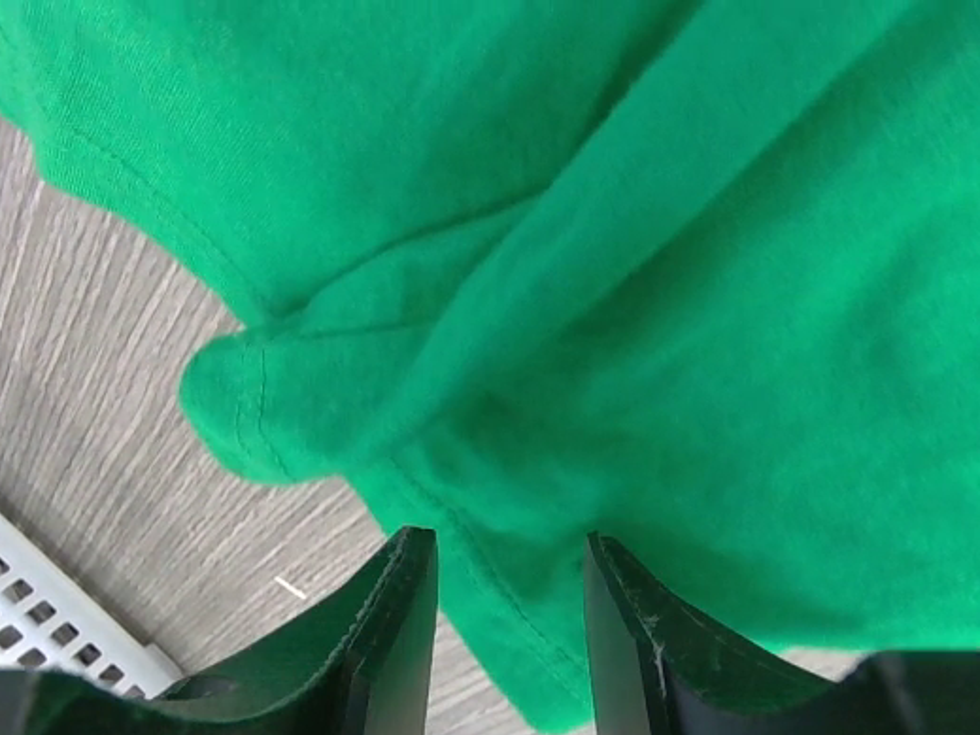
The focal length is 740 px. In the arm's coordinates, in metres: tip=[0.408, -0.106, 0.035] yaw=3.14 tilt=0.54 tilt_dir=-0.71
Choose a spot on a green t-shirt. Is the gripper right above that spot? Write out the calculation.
Green t-shirt: at (743, 288)
Spot straight below the gripper: (534, 514)
Offset right in the picture ~ 0.036 m
Offset up in the picture ~ 0.055 m
Picture right, in the arm's axes = (cos(yaw), sin(yaw)) = (cos(3.14), sin(3.14)) = (-1.000, 0.002)
Picture up, in the arm's axes = (-sin(yaw), cos(yaw)) = (-0.002, -1.000)
Move = offset right * picture right + offset up * picture up = 0.036 * (-1.000, 0.002) + 0.055 * (-0.002, -1.000) = (-0.036, -0.055) m
Goal = tip + move = (0.408, -0.106) + (-0.036, -0.055) = (0.372, -0.161) m
Distance to move = sqrt((-0.036)**2 + (-0.055)**2) = 0.066 m
Lined up (within 0.02 m)? 0.066 >= 0.02, so no
